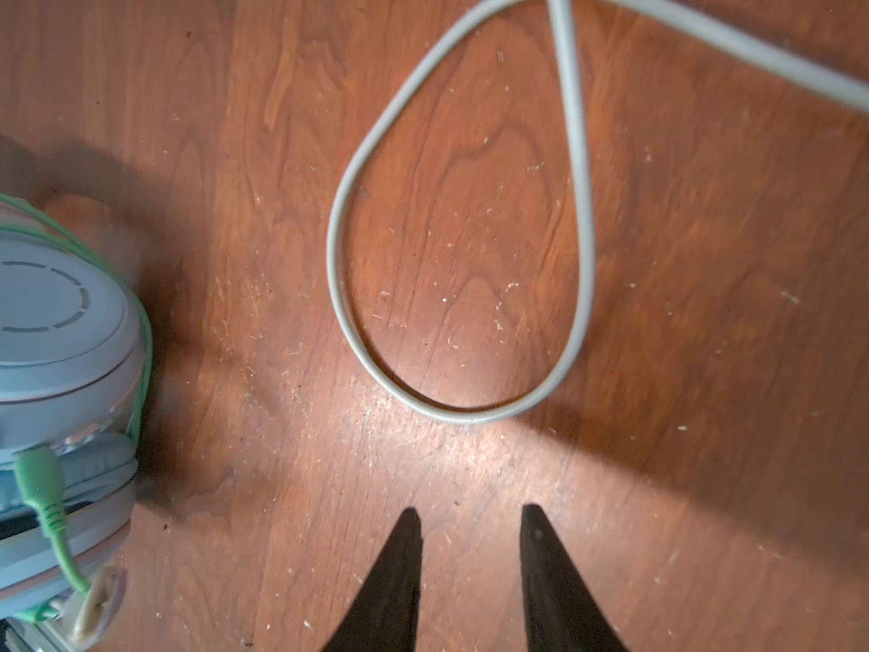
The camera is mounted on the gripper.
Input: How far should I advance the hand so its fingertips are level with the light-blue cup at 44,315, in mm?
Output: 63
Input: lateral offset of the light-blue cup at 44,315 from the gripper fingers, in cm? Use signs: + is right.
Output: -15.9
